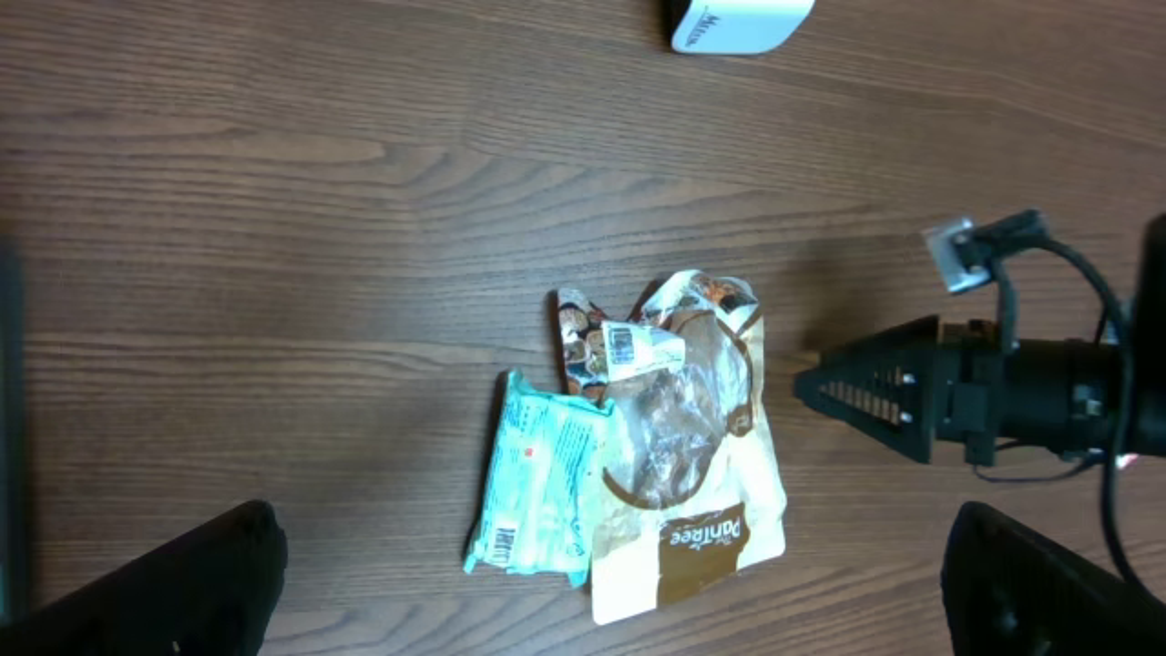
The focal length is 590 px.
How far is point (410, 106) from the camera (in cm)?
36.8
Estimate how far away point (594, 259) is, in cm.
39.9
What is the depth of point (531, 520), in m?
0.36
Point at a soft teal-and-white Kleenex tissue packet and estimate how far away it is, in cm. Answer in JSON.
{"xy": [540, 511], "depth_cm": 36.2}
